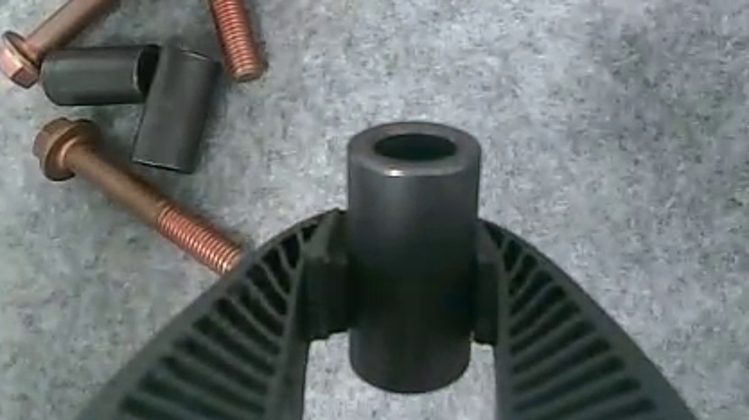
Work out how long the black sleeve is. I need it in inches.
1.6 inches.
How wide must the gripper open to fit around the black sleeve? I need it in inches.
0.7 inches.
